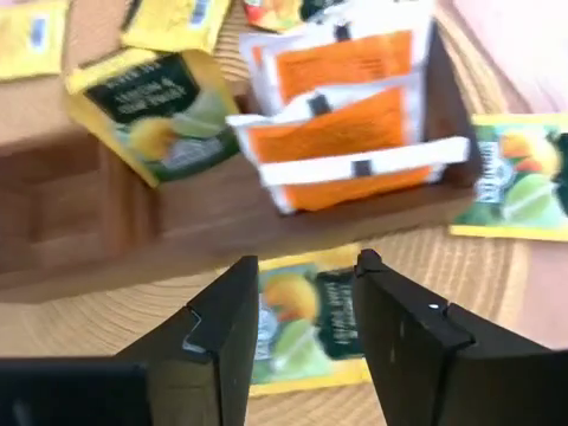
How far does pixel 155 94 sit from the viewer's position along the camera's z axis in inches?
6.49

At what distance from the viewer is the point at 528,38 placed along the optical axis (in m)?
0.221

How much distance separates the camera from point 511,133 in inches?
8.10

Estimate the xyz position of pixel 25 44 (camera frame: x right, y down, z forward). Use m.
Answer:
(-0.186, -0.121, 0.269)

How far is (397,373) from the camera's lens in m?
0.077

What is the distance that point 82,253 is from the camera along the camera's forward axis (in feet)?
0.720

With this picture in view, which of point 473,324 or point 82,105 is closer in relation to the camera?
point 473,324

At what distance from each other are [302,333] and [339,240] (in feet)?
0.164

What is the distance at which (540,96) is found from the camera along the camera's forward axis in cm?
21.1

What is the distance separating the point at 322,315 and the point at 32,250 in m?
0.172

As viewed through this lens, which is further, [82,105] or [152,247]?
[152,247]

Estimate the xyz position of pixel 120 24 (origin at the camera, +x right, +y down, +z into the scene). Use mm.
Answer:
(-116, -134, 268)

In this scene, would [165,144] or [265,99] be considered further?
[165,144]

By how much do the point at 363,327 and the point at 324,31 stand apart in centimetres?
11.1

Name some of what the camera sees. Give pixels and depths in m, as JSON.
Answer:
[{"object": "green-and-yellow sachet", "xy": [298, 317], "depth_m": 0.196}, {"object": "tray", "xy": [123, 231], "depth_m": 0.188}]

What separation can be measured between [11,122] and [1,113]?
13 millimetres

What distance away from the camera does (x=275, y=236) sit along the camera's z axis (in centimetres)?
16.8

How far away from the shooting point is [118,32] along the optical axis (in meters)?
0.266
